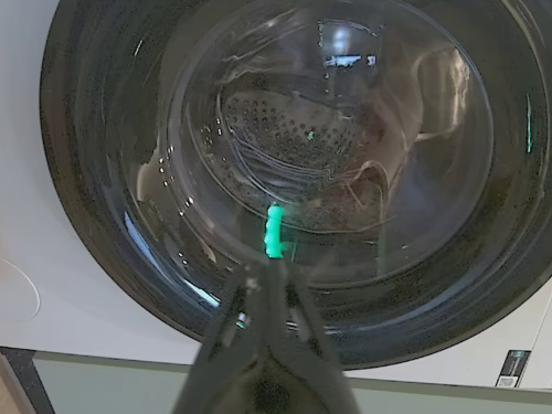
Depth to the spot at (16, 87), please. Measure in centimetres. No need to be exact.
approx. 49 cm
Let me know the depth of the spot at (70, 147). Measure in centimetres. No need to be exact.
approx. 48 cm
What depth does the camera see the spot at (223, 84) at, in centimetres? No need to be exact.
approx. 48 cm
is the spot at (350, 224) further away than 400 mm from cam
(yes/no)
yes
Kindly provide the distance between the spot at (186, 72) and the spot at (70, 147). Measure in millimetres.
approx. 122 mm
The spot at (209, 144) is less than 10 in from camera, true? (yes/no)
no
